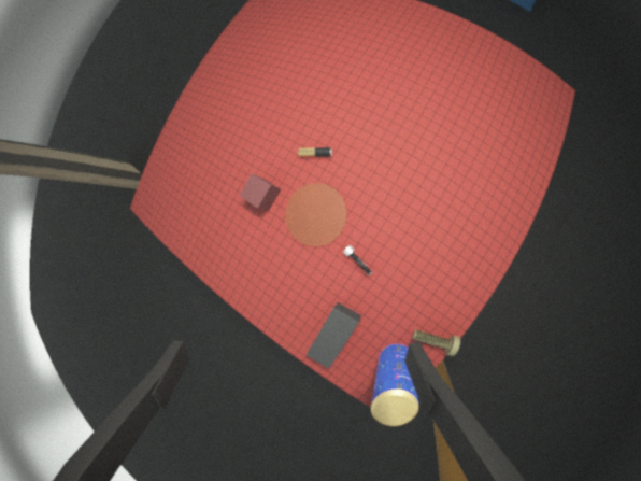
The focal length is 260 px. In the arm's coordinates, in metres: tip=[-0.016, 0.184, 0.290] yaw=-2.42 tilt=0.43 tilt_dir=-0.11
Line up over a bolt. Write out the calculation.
Bolt: at (357, 259)
Going straight down, the gripper lands at: (361, 272)
Gap right in the picture ≈ -0.005 m
Gap up in the picture ≈ 0.020 m
Picture right, in the arm's axes = (cos(yaw), sin(yaw)) = (cos(-2.42), sin(-2.42)) = (-0.751, -0.661)
Picture up, in the arm's axes = (-sin(yaw), cos(yaw)) = (0.661, -0.751)
Move = gap right × picture right + gap up × picture up = -0.005 × (-0.751, -0.661) + 0.020 × (0.661, -0.751) = (0.017, -0.012) m
New position = tip + move = (-0.016, 0.184) + (0.017, -0.012) = (0.001, 0.172) m
Distance to move = √(0.017² + (-0.012)²) = 0.021 m
Already lined up (within 0.02 m)? 0.021 ≥ 0.02, so no
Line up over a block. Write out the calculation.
Block: at (333, 335)
Going straight down, the gripper lands at: (361, 272)
Gap right in the picture ≈ -0.033 m
Gap up in the picture ≈ -0.086 m
Picture right, in the arm's axes = (cos(yaw), sin(yaw)) = (cos(-2.42), sin(-2.42)) = (-0.751, -0.661)
Picture up, in the arm's axes = (-sin(yaw), cos(yaw)) = (0.661, -0.751)
Move = gap right × picture right + gap up × picture up = -0.033 × (-0.751, -0.661) + (-0.086) × (0.661, -0.751) = (-0.032, 0.086) m
New position = tip + move = (-0.016, 0.184) + (-0.032, 0.086) = (-0.048, 0.270) m
Distance to move = √((-0.032)² + 0.086²) = 0.092 m
Already lined up (within 0.02 m)? 0.092 ≥ 0.02, so no
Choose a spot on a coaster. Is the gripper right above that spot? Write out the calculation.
Coaster: at (315, 214)
Going straight down, the gripper lands at: (361, 272)
Gap right in the picture ≈ -0.067 m
Gap up in the picture ≈ 0.086 m
Picture right, in the arm's axes = (cos(yaw), sin(yaw)) = (cos(-2.42), sin(-2.42)) = (-0.751, -0.661)
Picture up, in the arm's axes = (-sin(yaw), cos(yaw)) = (0.661, -0.751)
Move = gap right × picture right + gap up × picture up = -0.067 × (-0.751, -0.661) + 0.086 × (0.661, -0.751) = (0.107, -0.020) m
New position = tip + move = (-0.016, 0.184) + (0.107, -0.020) = (0.091, 0.164) m
Distance to move = √(0.107² + (-0.020)²) = 0.109 m
Lined up (within 0.02 m)? 0.109 ≥ 0.02, so no
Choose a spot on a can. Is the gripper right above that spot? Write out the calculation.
Can: at (394, 388)
Going straight down, the gripper lands at: (361, 272)
Gap right in the picture ≈ 0.056 m
Gap up in the picture ≈ -0.106 m
Picture right, in the arm's axes = (cos(yaw), sin(yaw)) = (cos(-2.42), sin(-2.42)) = (-0.751, -0.661)
Picture up, in the arm's axes = (-sin(yaw), cos(yaw)) = (0.661, -0.751)
Move = gap right × picture right + gap up × picture up = 0.056 × (-0.751, -0.661) + (-0.106) × (0.661, -0.751) = (-0.112, 0.043) m
New position = tip + move = (-0.016, 0.184) + (-0.112, 0.043) = (-0.128, 0.227) m
Distance to move = √((-0.112)² + 0.043²) = 0.120 m
Lined up (within 0.02 m)? 0.120 ≥ 0.02, so no
